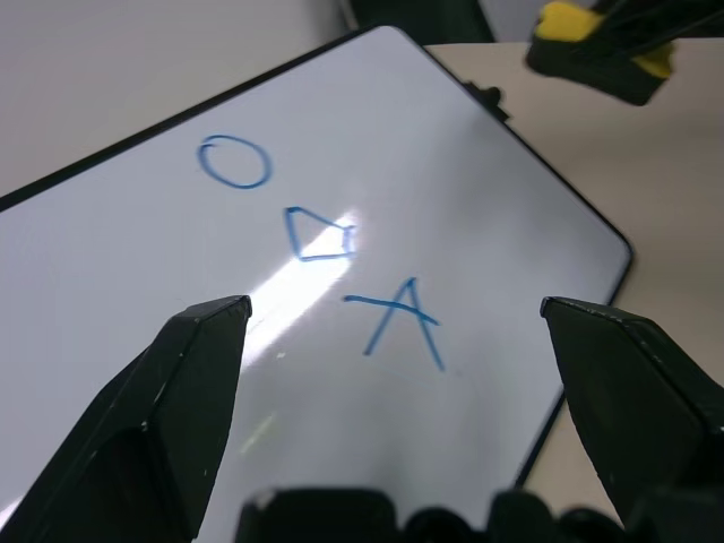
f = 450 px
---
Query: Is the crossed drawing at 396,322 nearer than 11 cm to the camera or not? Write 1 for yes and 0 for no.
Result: 0
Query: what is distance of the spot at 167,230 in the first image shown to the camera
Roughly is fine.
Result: About 16 cm.
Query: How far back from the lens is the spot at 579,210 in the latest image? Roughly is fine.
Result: About 26 cm.
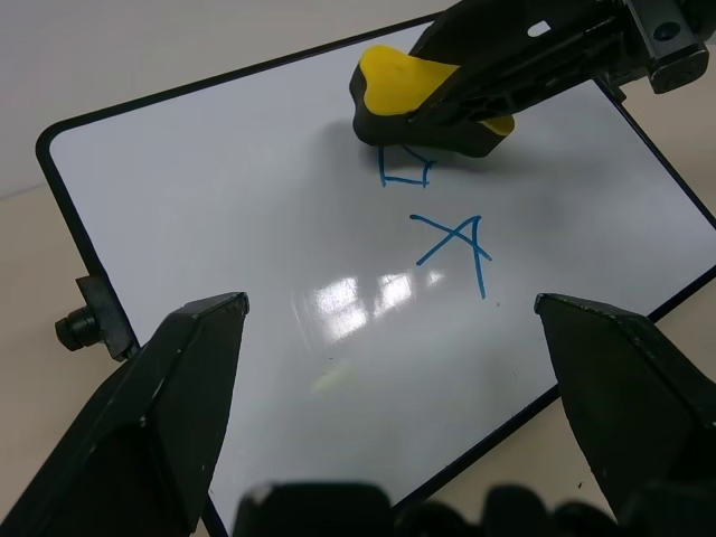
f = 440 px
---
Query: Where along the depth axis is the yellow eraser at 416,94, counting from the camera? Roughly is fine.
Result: About 17 cm.
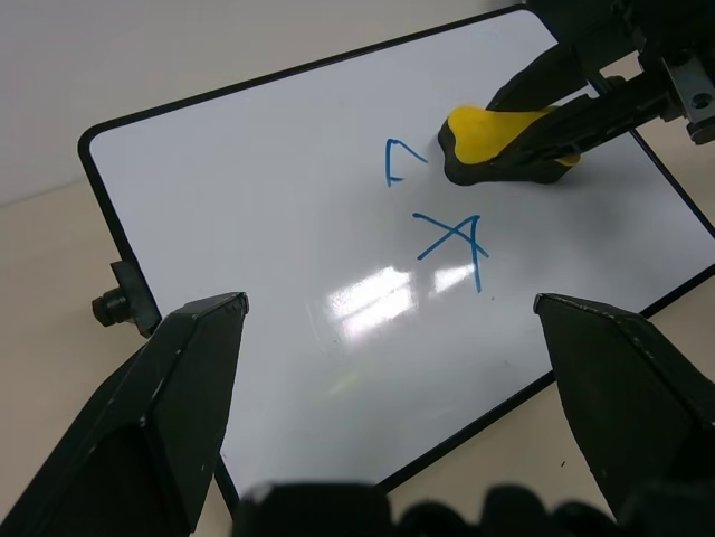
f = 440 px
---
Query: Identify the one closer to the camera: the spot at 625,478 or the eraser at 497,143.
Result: The spot at 625,478.
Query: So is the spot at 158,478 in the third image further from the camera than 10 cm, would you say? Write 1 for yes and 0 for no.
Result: 0
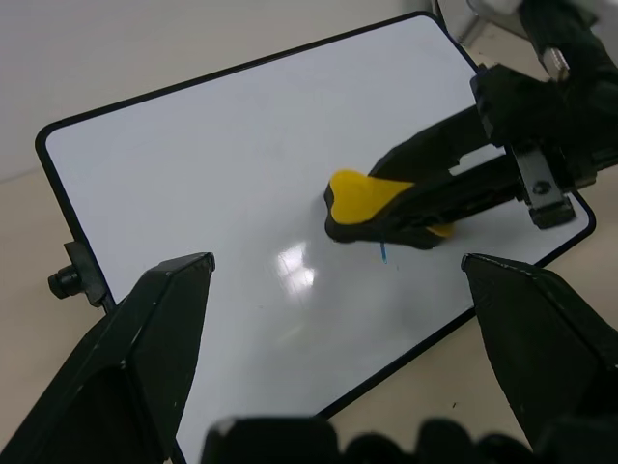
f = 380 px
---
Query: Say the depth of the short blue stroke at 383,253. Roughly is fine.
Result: About 21 cm.
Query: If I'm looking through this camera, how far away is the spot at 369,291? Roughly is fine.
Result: About 20 cm.
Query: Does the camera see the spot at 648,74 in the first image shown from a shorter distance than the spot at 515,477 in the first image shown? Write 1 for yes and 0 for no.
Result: 0
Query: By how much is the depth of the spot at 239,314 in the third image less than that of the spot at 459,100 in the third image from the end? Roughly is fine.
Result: 6 cm.
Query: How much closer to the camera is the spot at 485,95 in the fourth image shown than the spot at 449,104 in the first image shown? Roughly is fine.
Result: 9 cm.
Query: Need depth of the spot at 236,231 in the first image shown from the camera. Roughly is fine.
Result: About 17 cm.
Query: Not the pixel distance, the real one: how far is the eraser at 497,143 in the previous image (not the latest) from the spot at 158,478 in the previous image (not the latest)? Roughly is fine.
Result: About 20 cm.
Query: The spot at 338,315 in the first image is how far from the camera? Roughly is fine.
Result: About 17 cm.
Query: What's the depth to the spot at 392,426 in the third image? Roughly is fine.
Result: About 18 cm.
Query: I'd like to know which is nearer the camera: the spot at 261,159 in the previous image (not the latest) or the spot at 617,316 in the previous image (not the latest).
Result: The spot at 617,316 in the previous image (not the latest).
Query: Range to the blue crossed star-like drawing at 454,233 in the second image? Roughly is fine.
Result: About 20 cm.
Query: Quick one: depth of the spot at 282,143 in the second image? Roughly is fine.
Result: About 20 cm.
